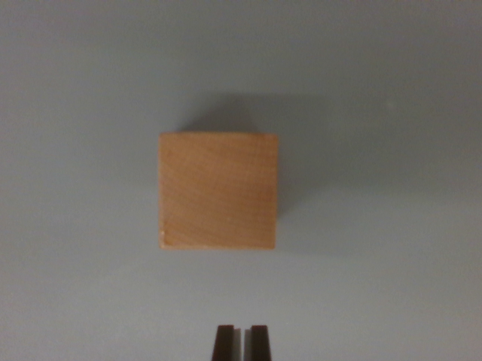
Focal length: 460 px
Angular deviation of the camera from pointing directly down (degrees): 5
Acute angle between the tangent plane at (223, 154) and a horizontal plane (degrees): 1
